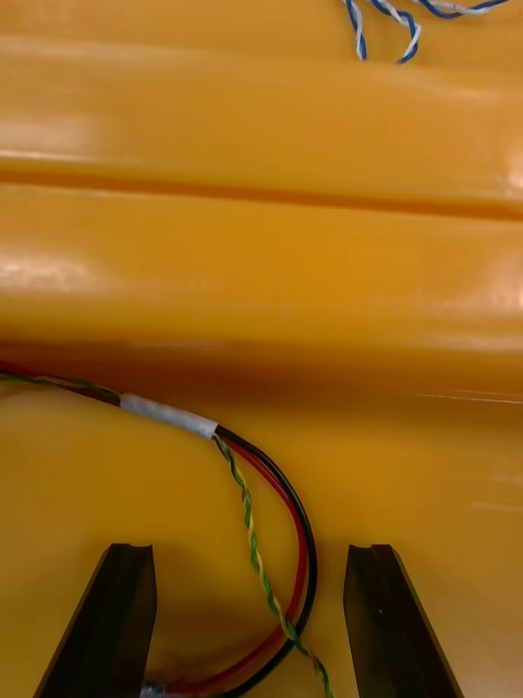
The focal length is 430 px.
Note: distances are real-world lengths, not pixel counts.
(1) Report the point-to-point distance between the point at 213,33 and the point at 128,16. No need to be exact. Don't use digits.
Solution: one inch
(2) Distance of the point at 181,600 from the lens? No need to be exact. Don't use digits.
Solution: four inches
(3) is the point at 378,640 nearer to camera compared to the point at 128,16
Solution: yes
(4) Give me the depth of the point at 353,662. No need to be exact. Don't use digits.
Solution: four inches
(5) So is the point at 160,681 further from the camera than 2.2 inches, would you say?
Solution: yes
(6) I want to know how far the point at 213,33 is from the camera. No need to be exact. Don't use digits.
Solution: four inches
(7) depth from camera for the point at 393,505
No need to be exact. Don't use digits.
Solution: four inches
